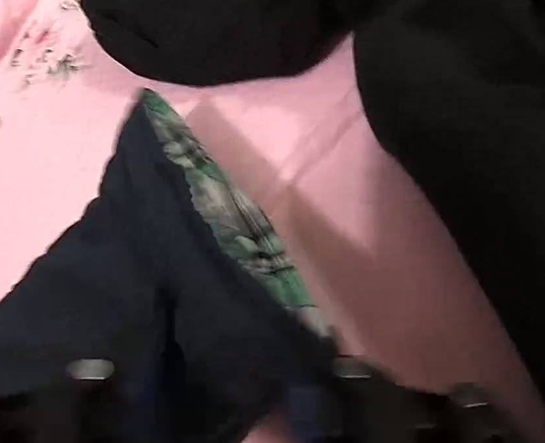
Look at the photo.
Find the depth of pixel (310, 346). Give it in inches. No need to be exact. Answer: That's 4 in.
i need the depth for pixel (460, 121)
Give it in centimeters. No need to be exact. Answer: 9 cm from the camera.
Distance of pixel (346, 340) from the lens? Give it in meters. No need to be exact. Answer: Around 0.12 m.
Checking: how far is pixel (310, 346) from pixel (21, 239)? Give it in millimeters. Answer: It comes to 202 mm.
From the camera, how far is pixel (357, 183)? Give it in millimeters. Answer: 141 mm.
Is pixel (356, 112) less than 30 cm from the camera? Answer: Yes
